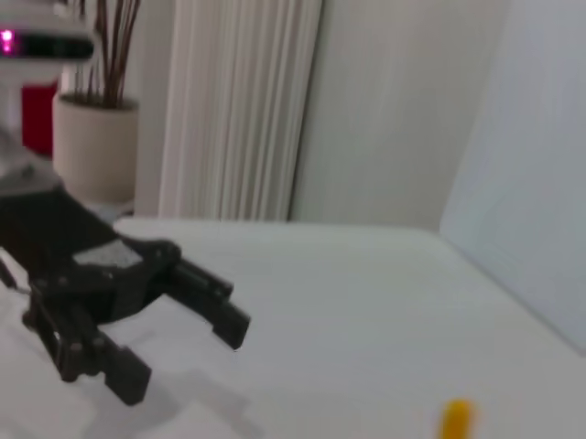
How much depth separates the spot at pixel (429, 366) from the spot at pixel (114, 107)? ~1.76 m.
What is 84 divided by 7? 84 divided by 7 is 12.
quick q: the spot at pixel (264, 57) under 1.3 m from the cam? No.
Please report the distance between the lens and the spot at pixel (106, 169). ~2.15 m.
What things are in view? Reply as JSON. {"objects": ["black robotic gripper", "white surface", "light-coloured pot with thin dark stems", "pale ribbed panel or curtain", "yellow-orange object", "red object"]}
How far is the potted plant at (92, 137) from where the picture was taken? ~2.10 m.
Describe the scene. A black robotic gripper reaches in from the left over a mostly bare white surface. Behind it are a light-coloured pot holding thin dark stems and a pale, vertically ribbed panel or curtain. A small, blurry yellow-orange object shows at the bottom edge, towards the right.
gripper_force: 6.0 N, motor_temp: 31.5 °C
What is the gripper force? The gripper force is 6.0 N.
